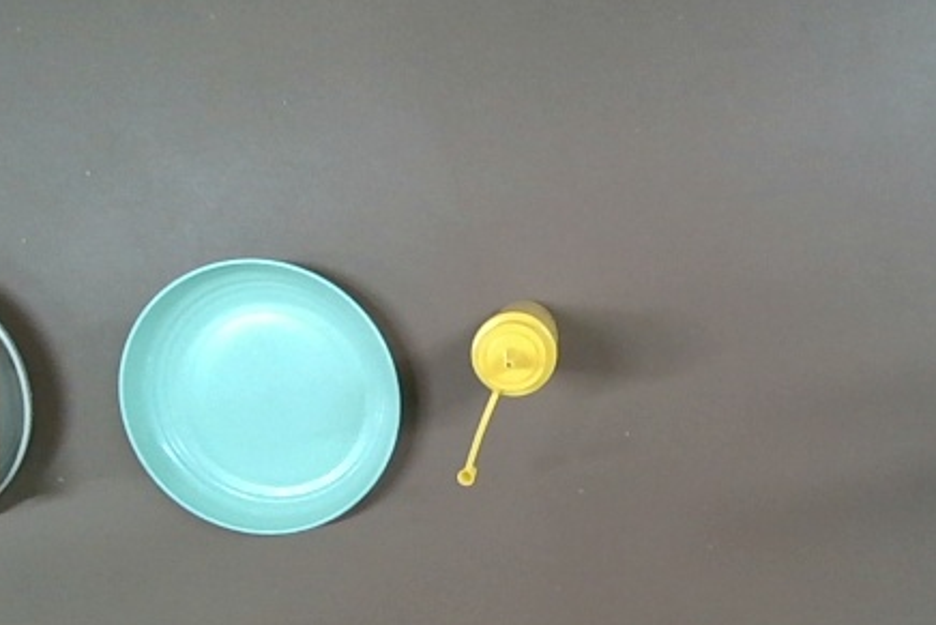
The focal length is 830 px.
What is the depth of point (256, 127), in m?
0.58
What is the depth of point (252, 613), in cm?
64.6
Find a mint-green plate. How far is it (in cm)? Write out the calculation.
Location: (262, 407)
Endpoints: (121, 397), (398, 397)
Apparent span = 398 − 121 = 277 px
Physical span ≈ 19.8 cm
Distance = focal length × physical span / apparent span = 830 × 19.8 / 277 = 59.3 cm
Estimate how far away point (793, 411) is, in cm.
61.9
